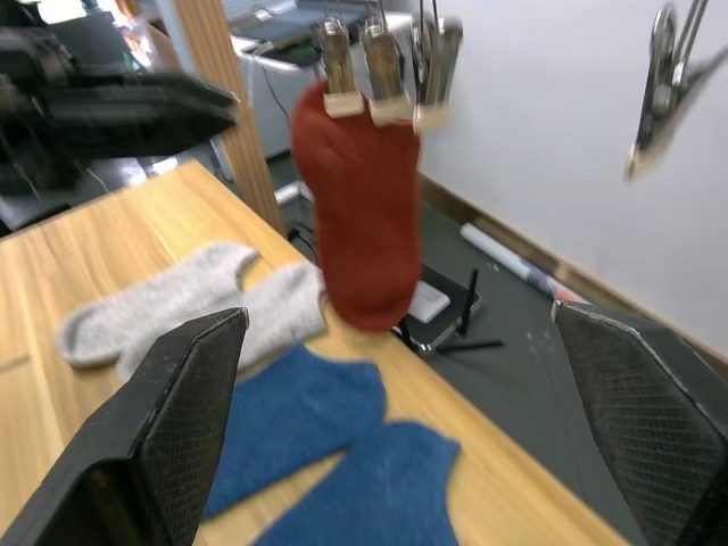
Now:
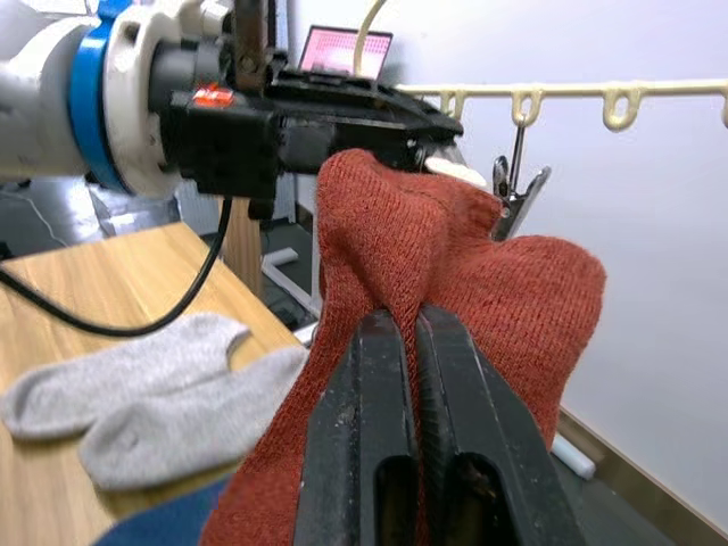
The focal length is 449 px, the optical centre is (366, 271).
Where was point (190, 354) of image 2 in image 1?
[205, 281]
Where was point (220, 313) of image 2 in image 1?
[230, 240]
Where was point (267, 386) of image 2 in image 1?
[274, 301]
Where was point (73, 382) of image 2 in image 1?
[110, 317]
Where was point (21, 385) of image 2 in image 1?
[69, 323]
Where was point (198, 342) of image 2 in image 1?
[212, 270]
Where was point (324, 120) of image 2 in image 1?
moved
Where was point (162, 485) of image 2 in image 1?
hidden
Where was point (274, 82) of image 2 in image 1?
moved
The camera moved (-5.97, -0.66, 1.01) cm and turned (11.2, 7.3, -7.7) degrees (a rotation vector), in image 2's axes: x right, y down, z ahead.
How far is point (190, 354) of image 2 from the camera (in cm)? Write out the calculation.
In image 1: (205, 281)
Lens distortion: small
With the camera's turn undone = (205, 281) rotated by (-11.2, -7.3, 7.7) degrees = (127, 346)
Parallax in x = 127 - 190 = -63 px
Pixels from centre = 127 - 366 = -239 px
Depth = (focal length * move right - pixels from centre * move ahead) / parallax = (449 * (-5.97) - (-239) * 1.01) / (-63) = (-2680.53 - (-241.39)) / (-63) = -2439.14 / (-63) = 38.7 cm
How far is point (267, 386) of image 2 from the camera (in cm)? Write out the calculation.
In image 1: (274, 301)
Lens distortion: small
With the camera's turn undone = (274, 301) rotated by (-11.2, -7.3, 7.7) degrees = (199, 376)
Parallax in x = 199 - 267 = -68 px
Pixels from centre = 199 - 366 = -167 px
Depth = (focal length * move right - pixels from centre * move ahead) / parallax = (449 * (-5.97) - (-167) * 1.01) / (-68) = (-2680.53 - (-168.67)) / (-68) = -2511.86 / (-68) = 36.9 cm
